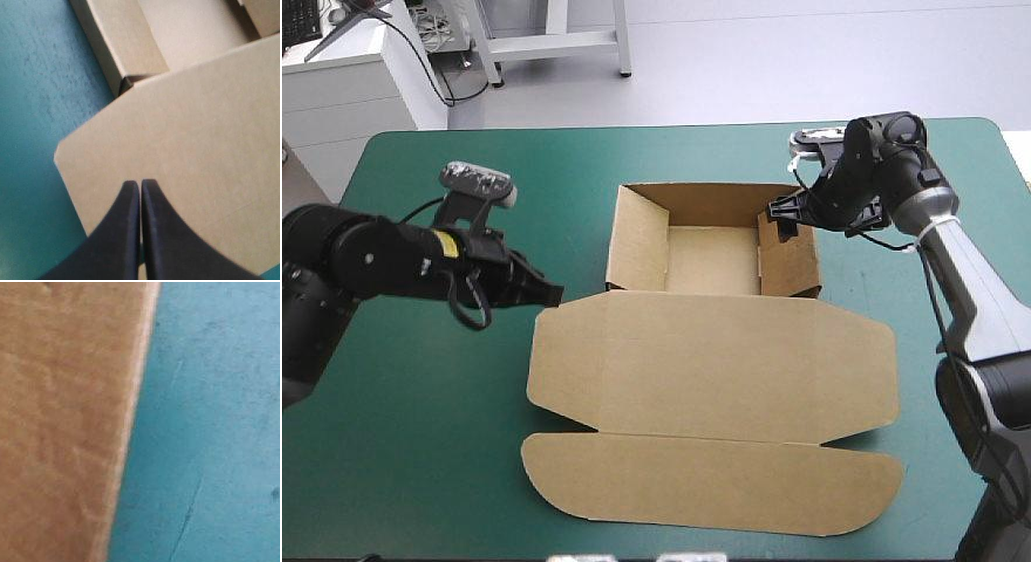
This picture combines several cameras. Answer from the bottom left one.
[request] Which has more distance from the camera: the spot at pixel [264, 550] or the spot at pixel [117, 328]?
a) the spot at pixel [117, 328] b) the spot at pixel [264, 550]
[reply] b
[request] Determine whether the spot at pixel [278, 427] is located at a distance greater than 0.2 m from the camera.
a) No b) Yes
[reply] b
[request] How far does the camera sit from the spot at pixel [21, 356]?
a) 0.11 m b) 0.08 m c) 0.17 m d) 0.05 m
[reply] c
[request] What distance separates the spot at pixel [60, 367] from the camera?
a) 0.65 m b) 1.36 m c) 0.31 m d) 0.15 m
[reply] d
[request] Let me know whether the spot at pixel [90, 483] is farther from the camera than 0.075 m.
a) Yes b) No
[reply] a
